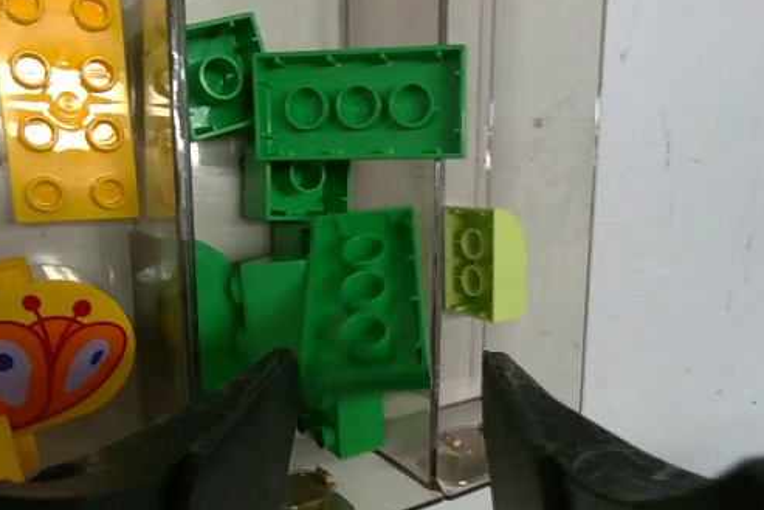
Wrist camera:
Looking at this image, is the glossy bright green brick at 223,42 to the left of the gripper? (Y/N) Y
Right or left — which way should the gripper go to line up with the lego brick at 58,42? Left
